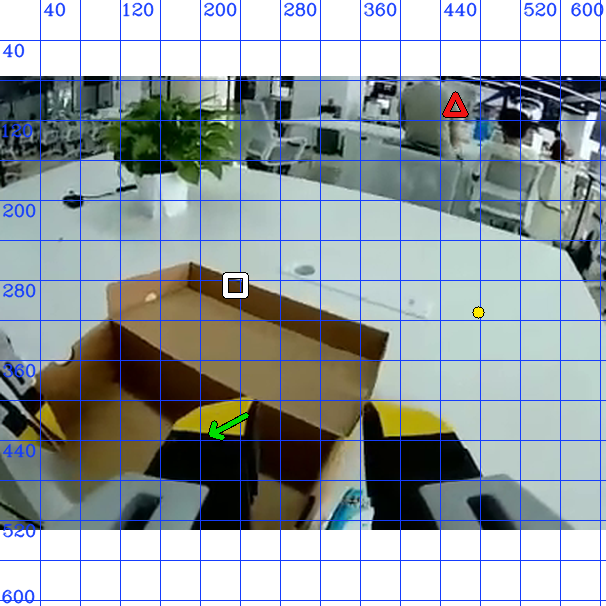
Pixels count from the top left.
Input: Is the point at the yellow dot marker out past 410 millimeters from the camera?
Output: Yes
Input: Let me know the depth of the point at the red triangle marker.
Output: 2054 millimeters
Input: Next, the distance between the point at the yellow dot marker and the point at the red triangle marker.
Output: 2329 millimeters
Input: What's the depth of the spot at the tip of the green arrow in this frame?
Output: 88 millimeters
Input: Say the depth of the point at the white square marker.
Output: 443 millimeters
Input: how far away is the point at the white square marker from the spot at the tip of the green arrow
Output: 366 millimeters
